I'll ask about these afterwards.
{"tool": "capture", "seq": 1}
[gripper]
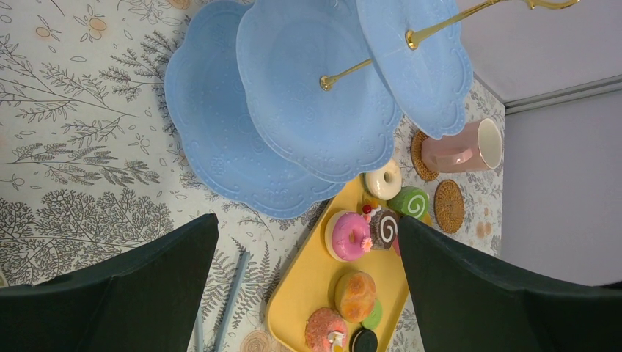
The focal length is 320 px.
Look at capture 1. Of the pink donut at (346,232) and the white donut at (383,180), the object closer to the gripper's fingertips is the pink donut.
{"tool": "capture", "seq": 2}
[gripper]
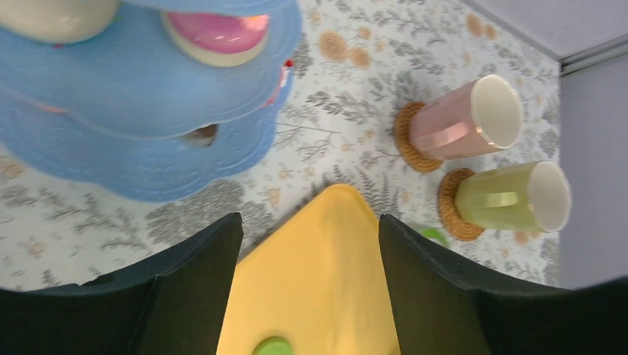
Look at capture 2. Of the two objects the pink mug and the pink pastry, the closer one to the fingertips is the pink pastry.
